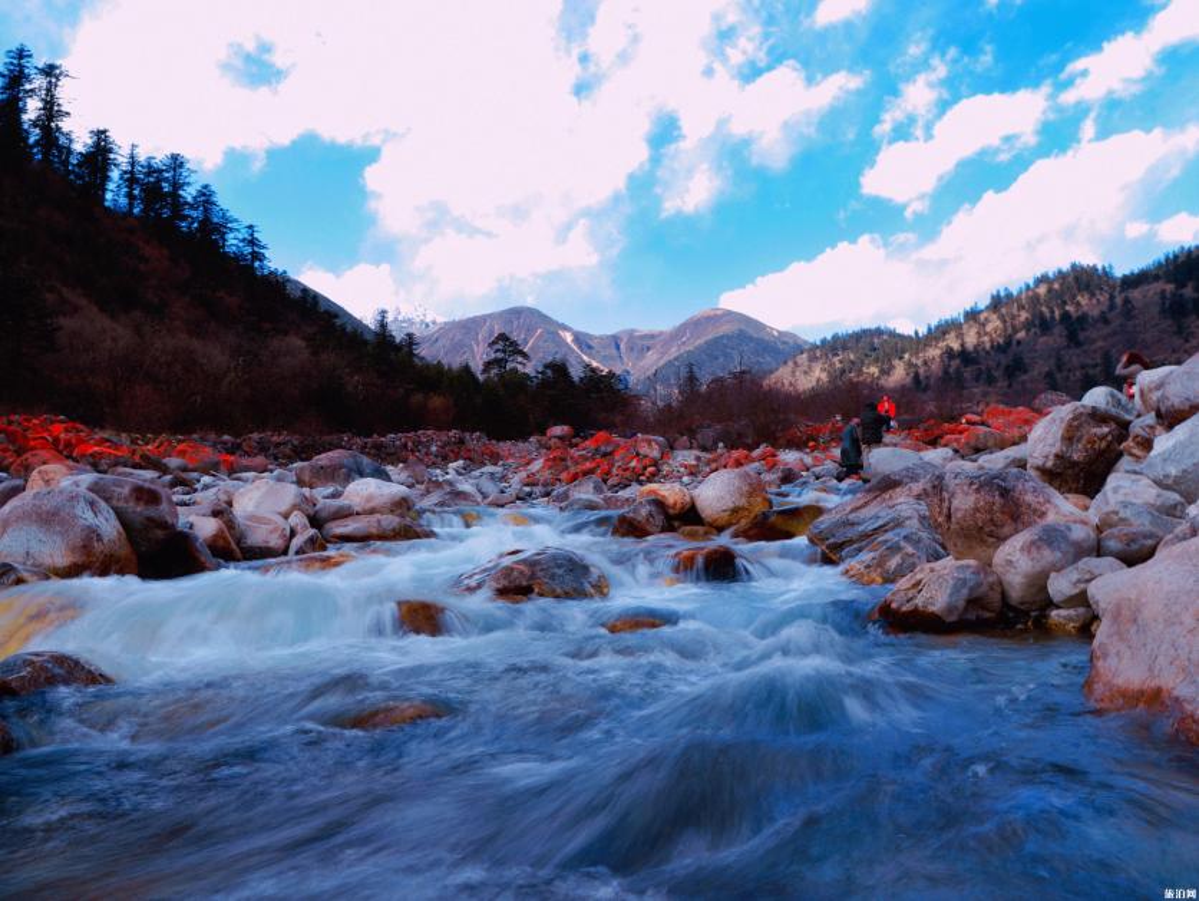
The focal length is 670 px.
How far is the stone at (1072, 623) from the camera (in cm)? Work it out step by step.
Edge pixels: (1044, 621), (1095, 621)
Physical span ~ 35.8 cm
Span in the image = 1095 - 1044 = 51 px
Depth = focal length * physical span / span in the image = 670 * 35.8 / 51 = 470.3 cm
